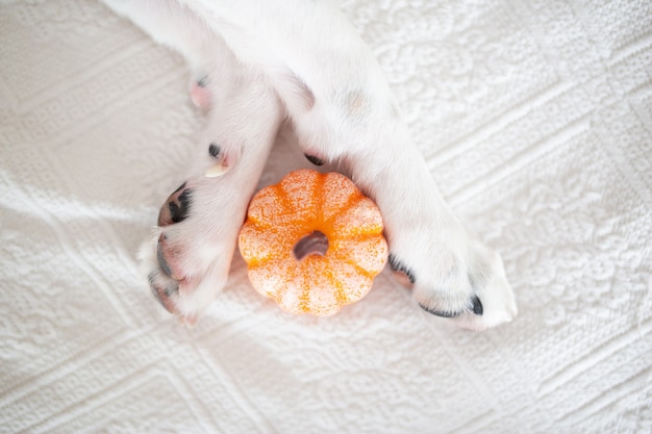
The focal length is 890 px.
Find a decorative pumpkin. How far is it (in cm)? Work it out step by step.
Location: (312, 243)
Opposite edges: (249, 209), (376, 275)
Span in pixels = sqrt((376 - 249)^2 + (275 - 209)^2) = 143 px
Actual span: about 5.1 cm
Depth = focal length * actual span / span in pixels = 890 * 5.1 / 143 = 31.7 cm
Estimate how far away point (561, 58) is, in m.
0.356
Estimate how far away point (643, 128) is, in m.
0.352
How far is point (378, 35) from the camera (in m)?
0.357
